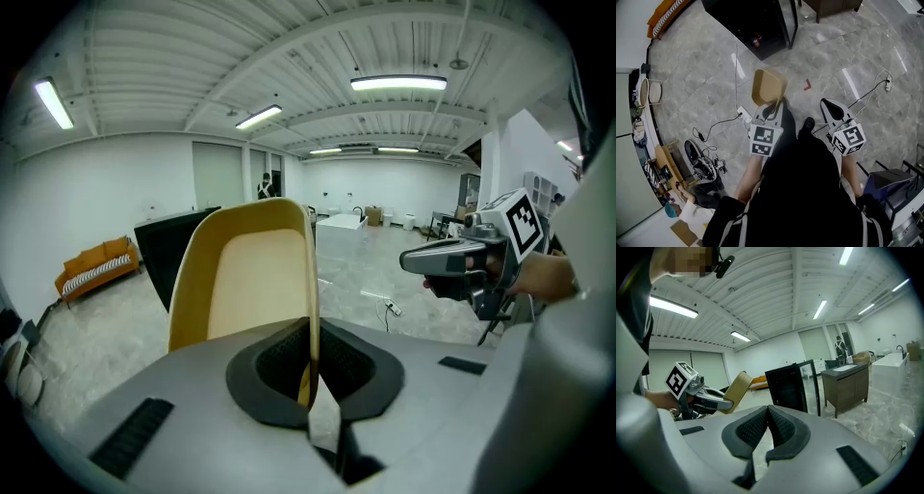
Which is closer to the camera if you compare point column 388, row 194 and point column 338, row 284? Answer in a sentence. Looking at point column 388, row 194 and point column 338, row 284, what sits nearer the lens is point column 338, row 284.
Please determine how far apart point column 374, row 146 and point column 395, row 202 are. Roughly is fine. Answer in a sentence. The segment joining point column 374, row 146 and point column 395, row 202 has a length of 7 feet.
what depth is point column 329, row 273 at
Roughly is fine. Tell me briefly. Point column 329, row 273 sits 7 feet from the camera.
